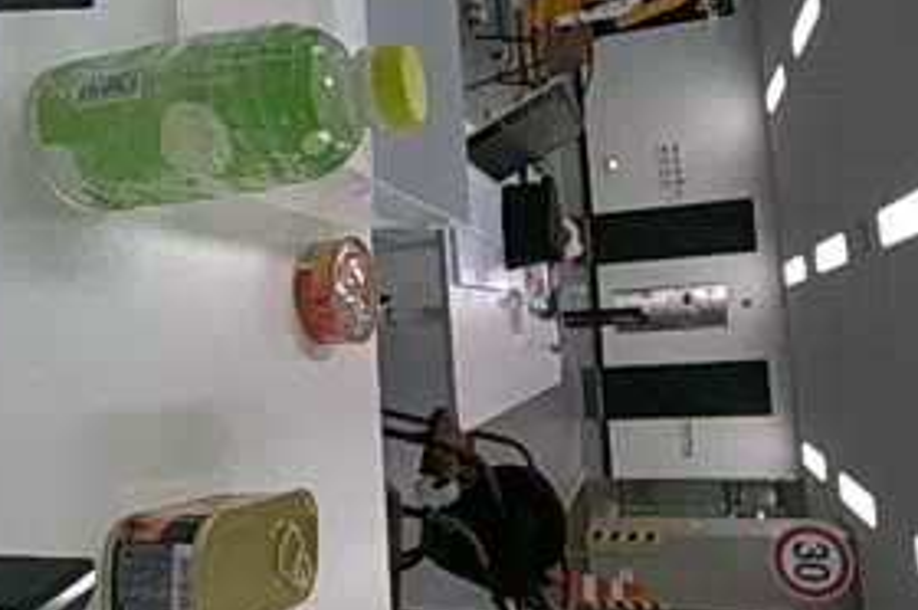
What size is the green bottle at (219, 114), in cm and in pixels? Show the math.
Real size ≈ 15.2 cm
Edge pixels: (38, 140), (425, 85)
Size in pixels = √((425 − 38)² + (140 − 85)²) = 391 px
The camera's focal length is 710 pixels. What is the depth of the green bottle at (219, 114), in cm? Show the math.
Depth = focal length × real size ÷ size in pixels = 710 × 15.2 ÷ 391 = 27.6 cm
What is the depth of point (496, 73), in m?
4.831
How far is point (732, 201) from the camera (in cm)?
785.9
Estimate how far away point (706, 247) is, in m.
7.964
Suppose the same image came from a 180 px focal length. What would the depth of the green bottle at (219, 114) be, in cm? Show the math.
Depth = focal length × real size ÷ size in pixels = 180 × 15.2 ÷ 391 = 7.0 cm
